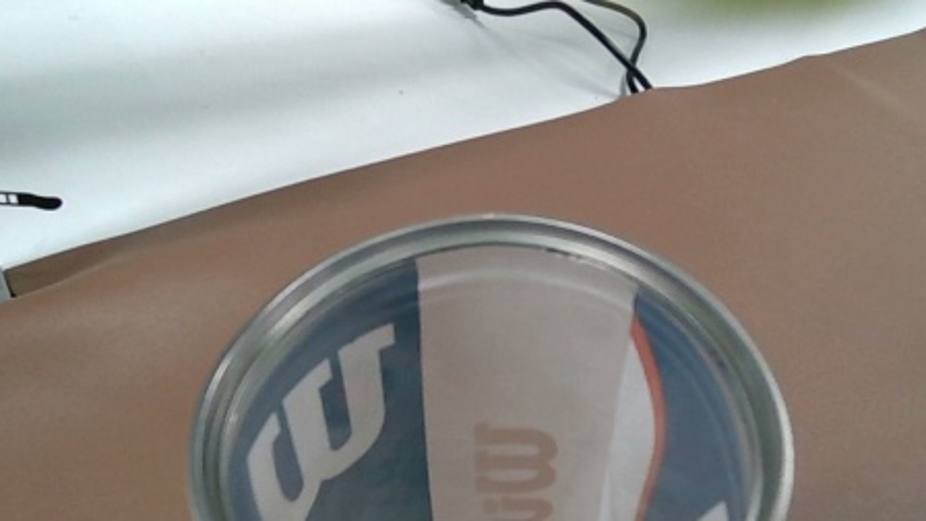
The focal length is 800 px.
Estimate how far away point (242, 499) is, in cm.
11.5
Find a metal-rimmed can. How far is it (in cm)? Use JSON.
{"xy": [488, 480], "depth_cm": 16.5}
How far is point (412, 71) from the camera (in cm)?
60.7
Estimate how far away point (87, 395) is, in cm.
33.5
